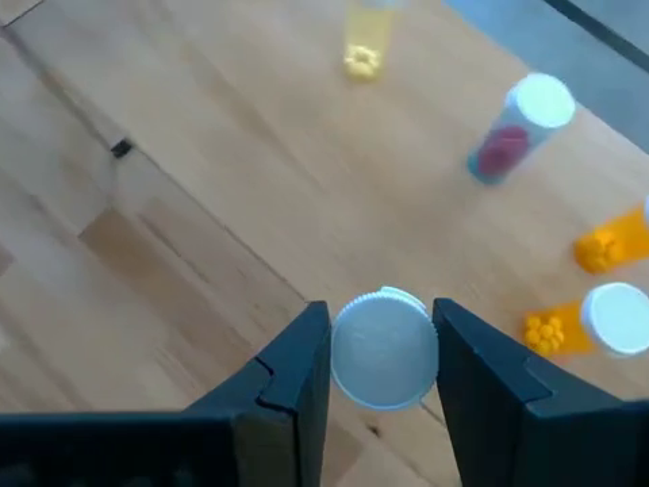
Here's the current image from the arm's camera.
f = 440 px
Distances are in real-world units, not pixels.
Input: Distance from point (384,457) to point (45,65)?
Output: 13.6 inches.
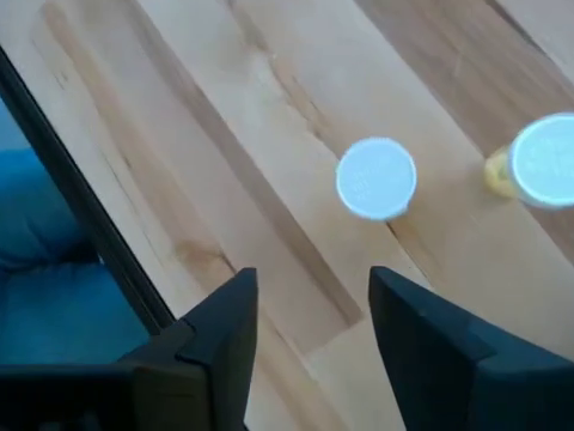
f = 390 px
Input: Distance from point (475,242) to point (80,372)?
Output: 7.1 inches.
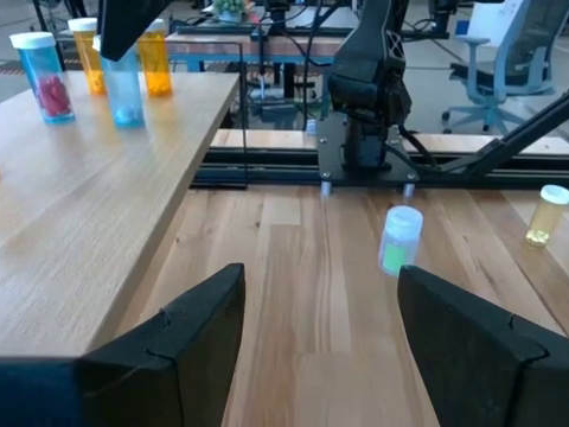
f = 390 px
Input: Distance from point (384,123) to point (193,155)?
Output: 11.1 inches.
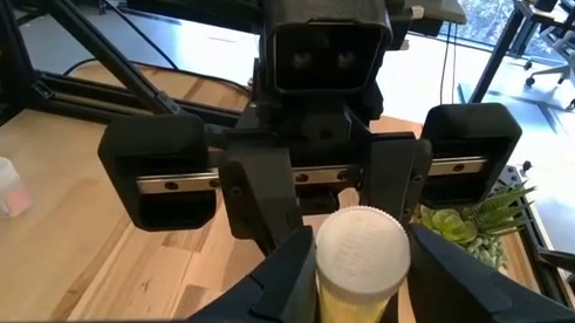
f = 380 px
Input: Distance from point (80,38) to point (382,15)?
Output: 18.1 inches.
